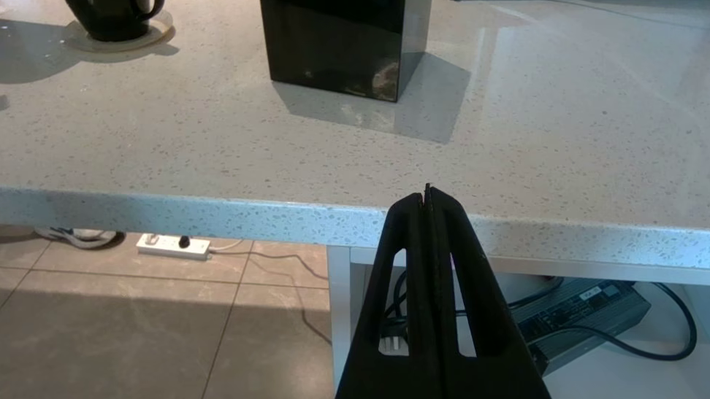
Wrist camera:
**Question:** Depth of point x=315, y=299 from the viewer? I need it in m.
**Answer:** Approx. 1.159 m

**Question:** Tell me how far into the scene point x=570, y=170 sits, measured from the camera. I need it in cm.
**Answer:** Approx. 35.0 cm

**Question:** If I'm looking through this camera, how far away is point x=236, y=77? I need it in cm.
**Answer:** Approx. 45.1 cm

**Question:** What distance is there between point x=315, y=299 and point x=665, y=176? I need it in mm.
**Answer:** Approx. 919 mm

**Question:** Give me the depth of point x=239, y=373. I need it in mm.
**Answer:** Approx. 1020 mm

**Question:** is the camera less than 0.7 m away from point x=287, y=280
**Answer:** No

